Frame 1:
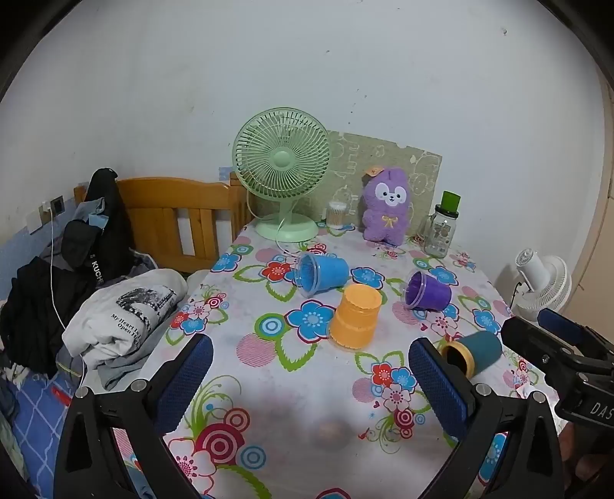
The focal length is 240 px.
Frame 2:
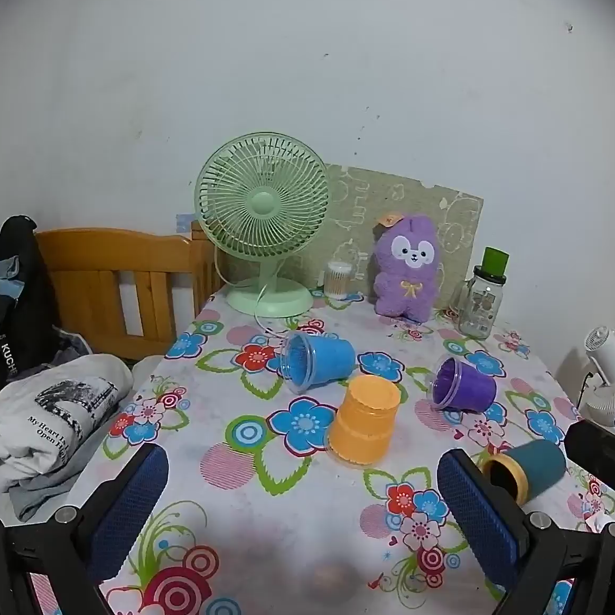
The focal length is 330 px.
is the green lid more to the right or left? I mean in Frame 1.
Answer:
right
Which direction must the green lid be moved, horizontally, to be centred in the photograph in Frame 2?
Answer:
left
